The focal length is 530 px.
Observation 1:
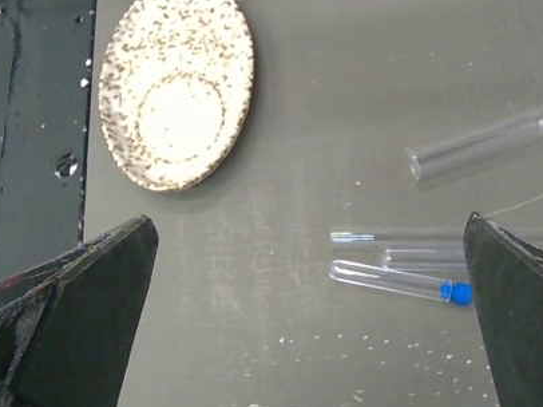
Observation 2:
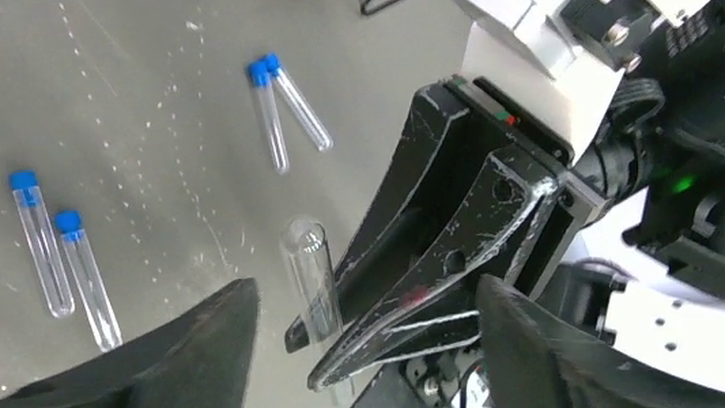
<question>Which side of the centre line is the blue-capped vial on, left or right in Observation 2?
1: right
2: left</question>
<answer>2: left</answer>
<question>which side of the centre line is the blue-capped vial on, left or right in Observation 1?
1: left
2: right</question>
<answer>2: right</answer>
